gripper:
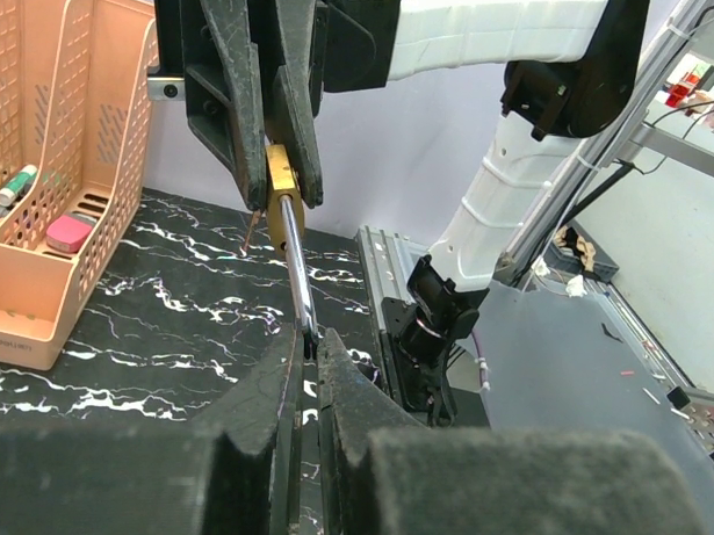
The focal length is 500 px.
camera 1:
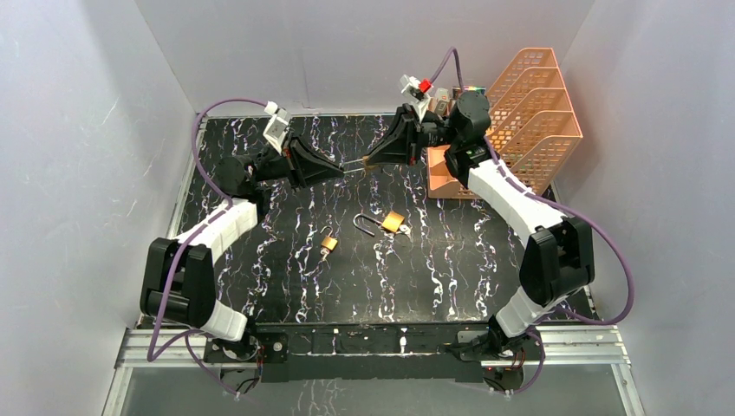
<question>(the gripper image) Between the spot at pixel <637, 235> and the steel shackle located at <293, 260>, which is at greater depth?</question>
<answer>The spot at pixel <637, 235>.</answer>
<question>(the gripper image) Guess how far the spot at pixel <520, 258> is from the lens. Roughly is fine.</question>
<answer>945 millimeters.</answer>
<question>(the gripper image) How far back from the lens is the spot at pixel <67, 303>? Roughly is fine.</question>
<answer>466 millimeters.</answer>
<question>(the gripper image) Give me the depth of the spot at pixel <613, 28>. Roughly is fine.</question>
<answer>399 millimeters.</answer>
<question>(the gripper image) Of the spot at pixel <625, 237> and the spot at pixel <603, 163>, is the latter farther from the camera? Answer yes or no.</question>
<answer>No.</answer>
